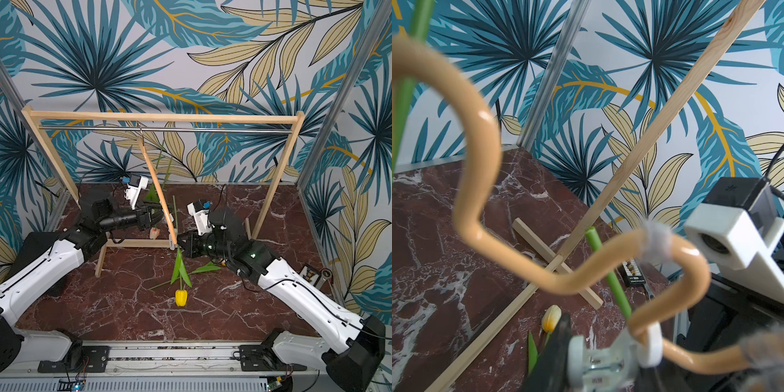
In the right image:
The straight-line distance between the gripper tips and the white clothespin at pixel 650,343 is 0.028 m.
